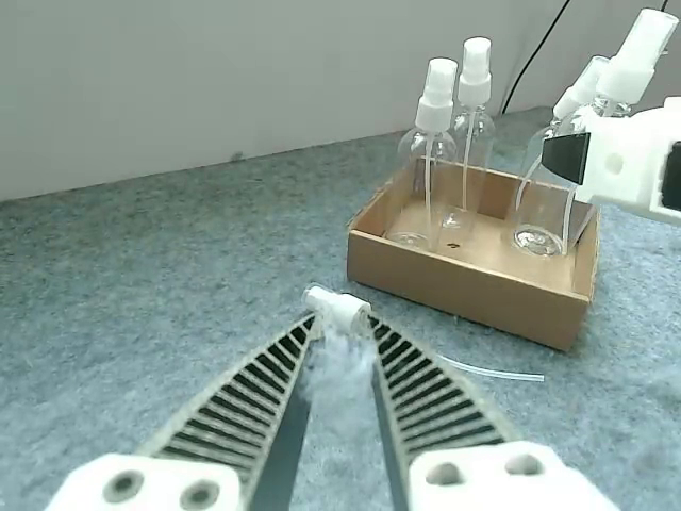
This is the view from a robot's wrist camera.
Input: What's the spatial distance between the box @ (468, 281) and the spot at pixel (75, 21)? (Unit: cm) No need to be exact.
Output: 35 cm
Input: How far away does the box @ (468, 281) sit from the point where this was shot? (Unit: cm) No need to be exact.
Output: 30 cm
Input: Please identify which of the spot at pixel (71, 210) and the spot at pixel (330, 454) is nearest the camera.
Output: The spot at pixel (330, 454)
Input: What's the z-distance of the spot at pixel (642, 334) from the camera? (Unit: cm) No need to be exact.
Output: 32 cm
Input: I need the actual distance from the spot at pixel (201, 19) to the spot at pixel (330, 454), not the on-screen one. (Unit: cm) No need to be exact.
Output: 36 cm
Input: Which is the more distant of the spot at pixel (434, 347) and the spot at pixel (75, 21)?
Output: The spot at pixel (75, 21)
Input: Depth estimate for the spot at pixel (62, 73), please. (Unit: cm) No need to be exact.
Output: 38 cm
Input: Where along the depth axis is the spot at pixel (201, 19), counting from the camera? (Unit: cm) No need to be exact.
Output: 41 cm
